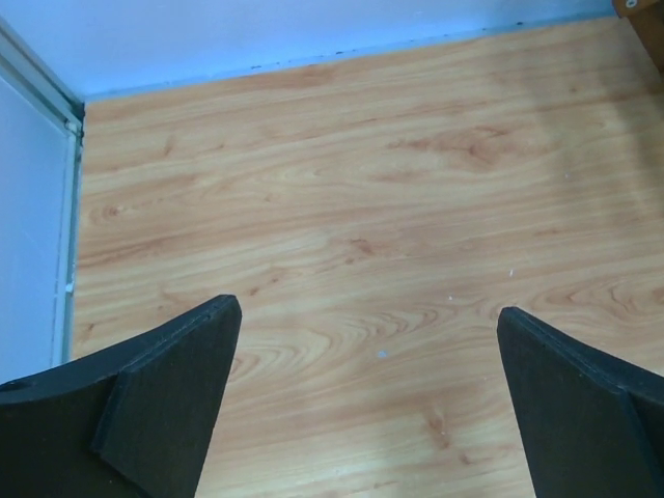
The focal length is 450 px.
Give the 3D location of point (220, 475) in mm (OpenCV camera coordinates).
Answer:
(-93, 191, 382)

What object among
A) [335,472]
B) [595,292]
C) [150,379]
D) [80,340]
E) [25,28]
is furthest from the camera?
[25,28]

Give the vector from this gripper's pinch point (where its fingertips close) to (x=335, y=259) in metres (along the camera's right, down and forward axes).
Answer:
(-0.007, -0.009, 0.293)

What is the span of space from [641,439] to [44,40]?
61.0 centimetres

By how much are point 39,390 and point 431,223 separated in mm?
400

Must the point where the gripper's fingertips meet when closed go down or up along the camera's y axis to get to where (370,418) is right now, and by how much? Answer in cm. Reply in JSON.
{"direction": "down", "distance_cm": 12.7}

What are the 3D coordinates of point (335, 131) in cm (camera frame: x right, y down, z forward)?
(0.5, -13.0, 49.7)

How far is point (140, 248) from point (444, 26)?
0.431 metres

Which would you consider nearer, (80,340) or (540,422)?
(540,422)

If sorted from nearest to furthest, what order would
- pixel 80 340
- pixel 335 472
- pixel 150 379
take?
1. pixel 150 379
2. pixel 335 472
3. pixel 80 340

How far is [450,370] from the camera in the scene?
1.280 feet

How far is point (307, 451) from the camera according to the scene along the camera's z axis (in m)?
0.381

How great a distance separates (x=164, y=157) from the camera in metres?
0.509

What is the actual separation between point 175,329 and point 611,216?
1.469 feet

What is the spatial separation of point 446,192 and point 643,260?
20.0 cm

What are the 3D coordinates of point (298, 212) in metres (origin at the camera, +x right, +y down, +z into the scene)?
(-0.034, -0.038, 0.466)

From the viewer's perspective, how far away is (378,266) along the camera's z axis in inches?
17.10

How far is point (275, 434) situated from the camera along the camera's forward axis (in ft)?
1.277

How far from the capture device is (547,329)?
0.110 meters

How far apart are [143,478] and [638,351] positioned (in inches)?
16.68

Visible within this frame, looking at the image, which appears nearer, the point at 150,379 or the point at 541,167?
the point at 150,379

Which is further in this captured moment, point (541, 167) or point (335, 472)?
point (541, 167)

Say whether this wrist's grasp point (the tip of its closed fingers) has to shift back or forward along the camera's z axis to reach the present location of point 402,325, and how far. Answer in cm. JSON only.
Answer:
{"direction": "forward", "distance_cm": 26.2}

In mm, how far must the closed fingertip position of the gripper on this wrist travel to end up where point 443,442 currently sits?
276

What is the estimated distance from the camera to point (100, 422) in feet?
0.257

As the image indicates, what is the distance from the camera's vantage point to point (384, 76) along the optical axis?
1.698 feet

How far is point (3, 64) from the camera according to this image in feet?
1.600
